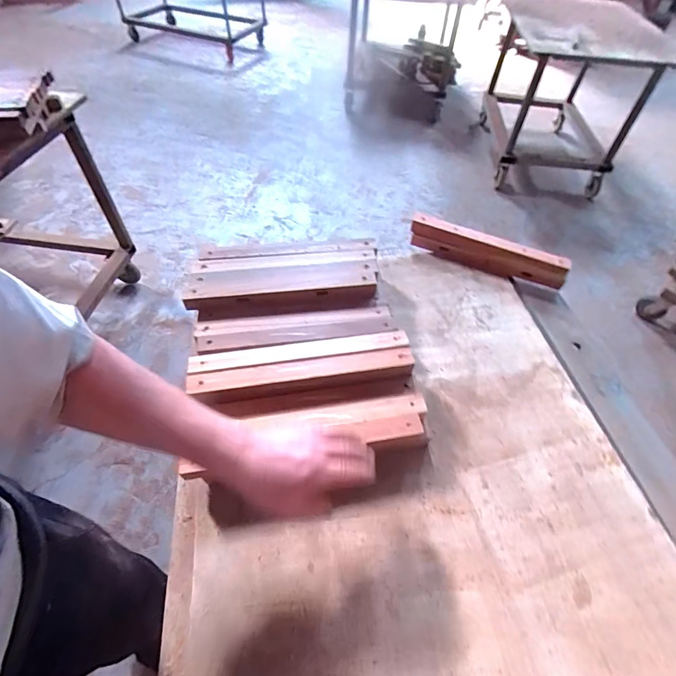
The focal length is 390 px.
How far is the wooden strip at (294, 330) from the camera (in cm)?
64.4
